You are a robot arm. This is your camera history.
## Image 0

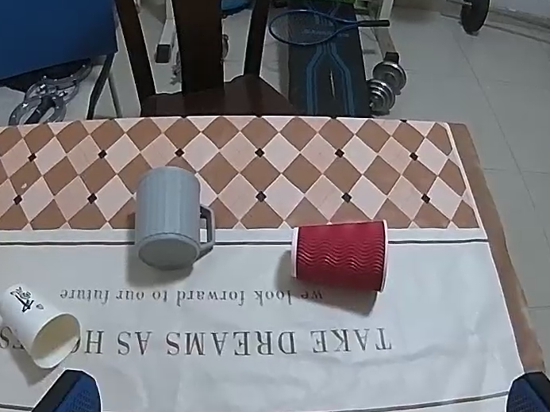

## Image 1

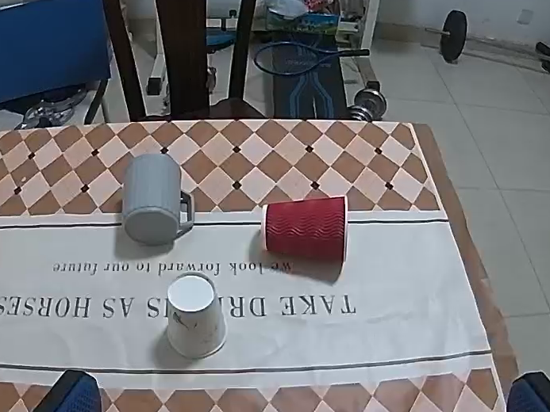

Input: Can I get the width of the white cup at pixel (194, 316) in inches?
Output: Maybe 2.4 inches.
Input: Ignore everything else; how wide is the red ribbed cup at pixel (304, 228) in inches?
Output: 4.1 inches or so.
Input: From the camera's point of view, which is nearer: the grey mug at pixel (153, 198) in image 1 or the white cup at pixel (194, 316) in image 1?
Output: That would be the white cup.
